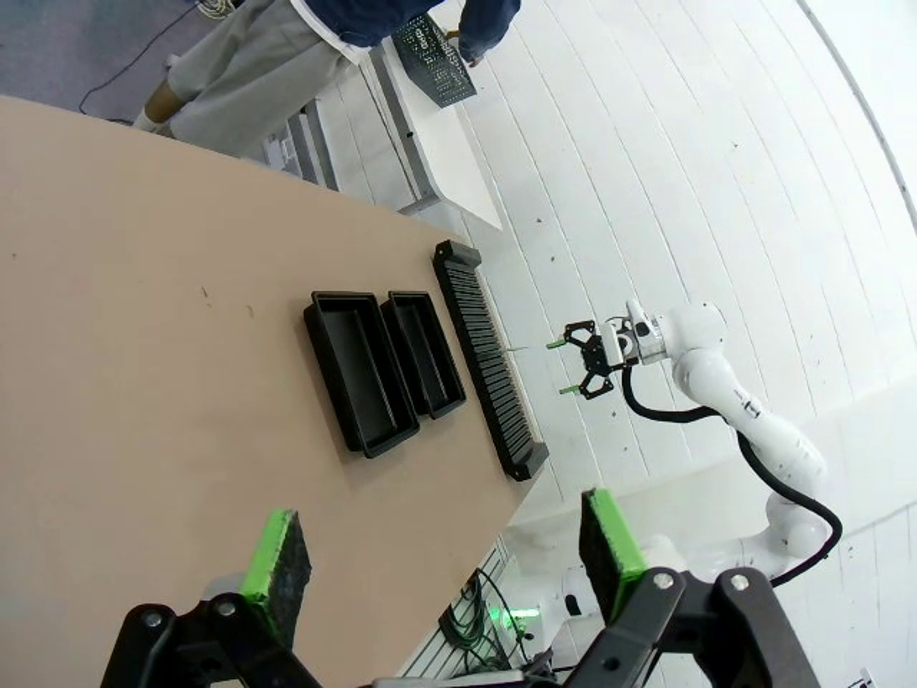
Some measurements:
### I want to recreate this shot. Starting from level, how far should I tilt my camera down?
20°

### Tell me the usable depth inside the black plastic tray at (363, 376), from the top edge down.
3 cm

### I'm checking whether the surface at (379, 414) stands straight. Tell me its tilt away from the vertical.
88°

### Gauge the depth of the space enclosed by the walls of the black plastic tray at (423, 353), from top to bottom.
2 cm

